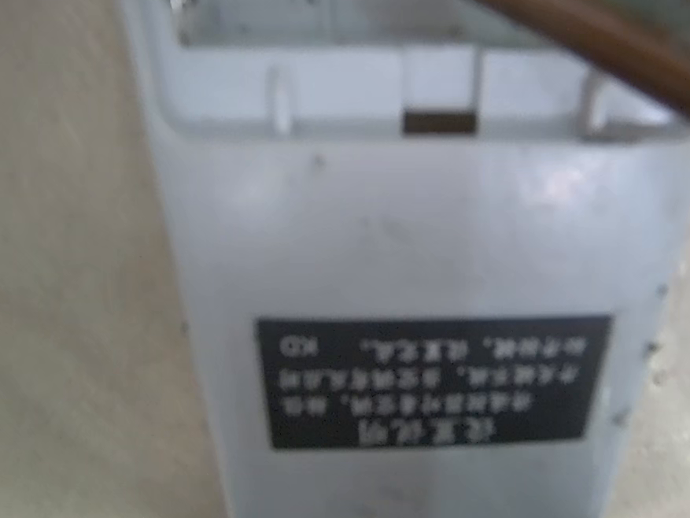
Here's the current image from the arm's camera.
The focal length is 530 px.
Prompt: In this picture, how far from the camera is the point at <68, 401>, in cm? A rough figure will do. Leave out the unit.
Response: 9

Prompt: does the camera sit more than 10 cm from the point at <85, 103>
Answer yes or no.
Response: no

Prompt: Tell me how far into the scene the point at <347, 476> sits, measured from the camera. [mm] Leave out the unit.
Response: 64

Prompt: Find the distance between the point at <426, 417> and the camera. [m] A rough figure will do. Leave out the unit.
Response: 0.06

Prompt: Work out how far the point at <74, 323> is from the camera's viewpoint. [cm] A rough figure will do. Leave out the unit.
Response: 8

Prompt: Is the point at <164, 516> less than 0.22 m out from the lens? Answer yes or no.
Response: yes

